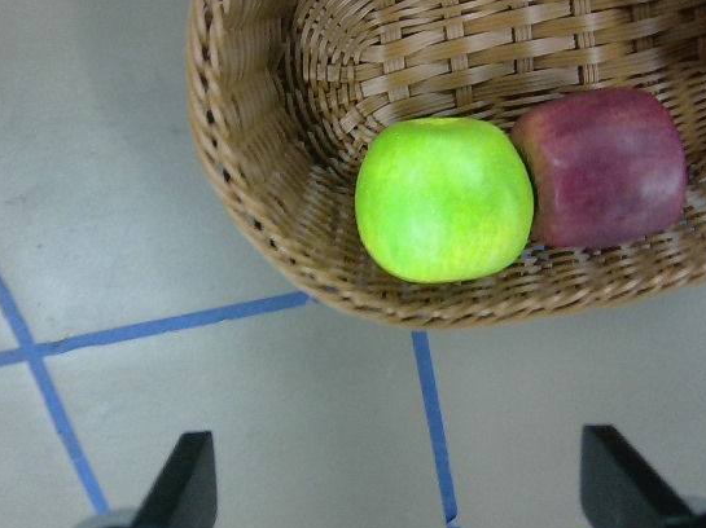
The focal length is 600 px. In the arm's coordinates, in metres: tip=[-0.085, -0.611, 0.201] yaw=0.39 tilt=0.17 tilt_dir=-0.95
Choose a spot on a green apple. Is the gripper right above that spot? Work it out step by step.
Green apple: at (443, 199)
Going straight down, the gripper lands at: (361, 258)
Error right in the picture ≈ 0.033 m
Error up in the picture ≈ 0.040 m
Picture right, in the arm's axes = (cos(yaw), sin(yaw)) = (cos(0.39), sin(0.39)) = (0.925, 0.380)
Picture up, in the arm's axes = (-sin(yaw), cos(yaw)) = (-0.380, 0.925)
Move = error right × picture right + error up × picture up = 0.033 × (0.925, 0.380) + 0.040 × (-0.380, 0.925) = (0.015, 0.050) m
Target = tip + move = (-0.085, -0.611) + (0.015, 0.050) = (-0.070, -0.561) m
Length of the move = √(0.015² + 0.050²) = 0.052 m
Lined up (within 0.02 m)? 0.052 ≥ 0.02, so no
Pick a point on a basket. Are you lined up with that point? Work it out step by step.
Basket: at (245, 172)
Going straight down, the gripper lands at: (361, 258)
Error right in the picture ≈ -0.052 m
Error up in the picture ≈ 0.049 m
Picture right, in the arm's axes = (cos(yaw), sin(yaw)) = (cos(0.39), sin(0.39)) = (0.925, 0.380)
Picture up, in the arm's axes = (-sin(yaw), cos(yaw)) = (-0.380, 0.925)
Move = error right × picture right + error up × picture up = -0.052 × (0.925, 0.380) + 0.049 × (-0.380, 0.925) = (-0.067, 0.026) m
Target = tip + move = (-0.085, -0.611) + (-0.067, 0.026) = (-0.152, -0.585) m
Length of the move = √((-0.067)² + 0.026²) = 0.072 m
Lined up (within 0.02 m)? 0.072 ≥ 0.02, so no
